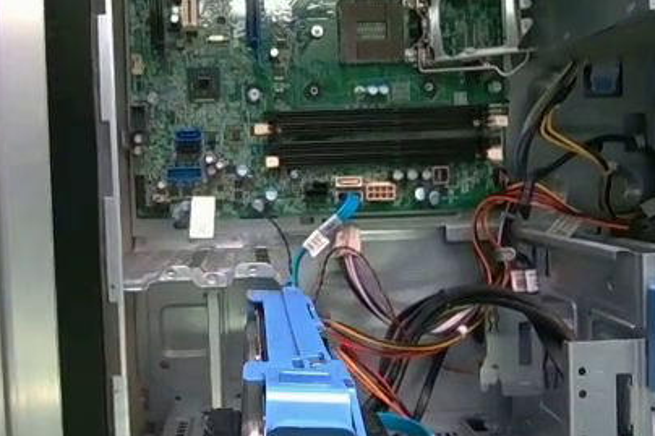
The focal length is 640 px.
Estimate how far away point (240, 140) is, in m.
0.417
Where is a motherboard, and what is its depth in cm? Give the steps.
Location: (320, 0)
Endpoints: (127, 32), (518, 25)
Size in the image = √((518 − 127)² + (32 − 25)²) = 391 px
Real size ≈ 24.5 cm
Distance from the camera = focal length × real size / size in the image = 640 × 24.5 / 391 = 40.1 cm
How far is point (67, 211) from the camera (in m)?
0.262
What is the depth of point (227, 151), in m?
0.417
